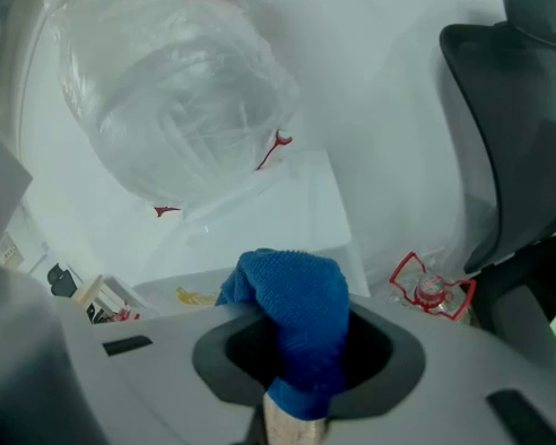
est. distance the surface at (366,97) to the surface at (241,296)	36.3 centimeters
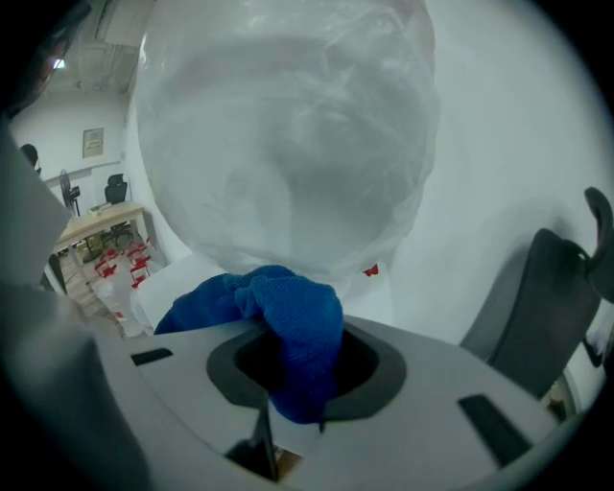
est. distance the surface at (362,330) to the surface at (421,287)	26.6 centimeters
